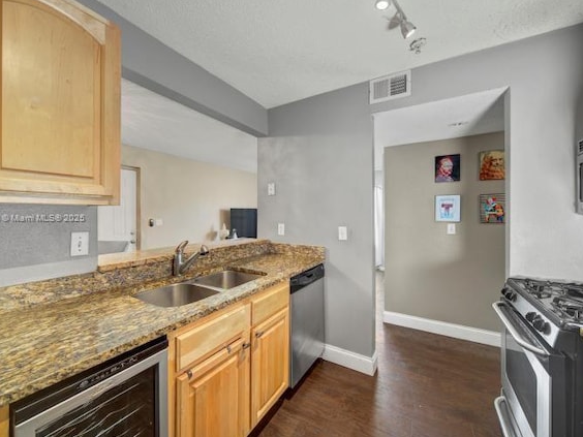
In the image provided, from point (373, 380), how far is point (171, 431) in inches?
64.9

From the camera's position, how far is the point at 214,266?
6.54 feet

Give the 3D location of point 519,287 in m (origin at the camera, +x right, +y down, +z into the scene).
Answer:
(1.28, 0.39, 1.51)

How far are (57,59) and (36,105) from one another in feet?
0.73

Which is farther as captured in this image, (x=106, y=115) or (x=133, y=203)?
(x=133, y=203)

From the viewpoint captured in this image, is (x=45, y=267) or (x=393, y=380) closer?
(x=45, y=267)

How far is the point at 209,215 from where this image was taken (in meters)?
5.77

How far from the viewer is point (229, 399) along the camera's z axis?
1291 mm

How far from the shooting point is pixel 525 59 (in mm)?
1718

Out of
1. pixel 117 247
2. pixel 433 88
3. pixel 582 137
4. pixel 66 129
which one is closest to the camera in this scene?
pixel 66 129

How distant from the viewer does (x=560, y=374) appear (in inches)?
41.9

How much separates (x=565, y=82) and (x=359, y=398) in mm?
2447

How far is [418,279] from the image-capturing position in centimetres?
305

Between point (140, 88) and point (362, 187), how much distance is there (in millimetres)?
2094

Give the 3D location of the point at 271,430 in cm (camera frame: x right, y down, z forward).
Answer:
(-13, 132, 160)

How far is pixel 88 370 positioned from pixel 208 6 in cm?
174

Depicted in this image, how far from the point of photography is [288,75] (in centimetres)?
208

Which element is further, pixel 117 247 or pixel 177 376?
pixel 117 247

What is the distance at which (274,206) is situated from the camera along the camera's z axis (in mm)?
2661

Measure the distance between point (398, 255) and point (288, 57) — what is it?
2445mm

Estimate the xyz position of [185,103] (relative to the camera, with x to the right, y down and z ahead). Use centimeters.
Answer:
(-82, -88, 191)

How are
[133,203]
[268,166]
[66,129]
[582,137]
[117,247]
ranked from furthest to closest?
1. [133,203]
2. [117,247]
3. [268,166]
4. [582,137]
5. [66,129]

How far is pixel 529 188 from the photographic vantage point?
1700 millimetres
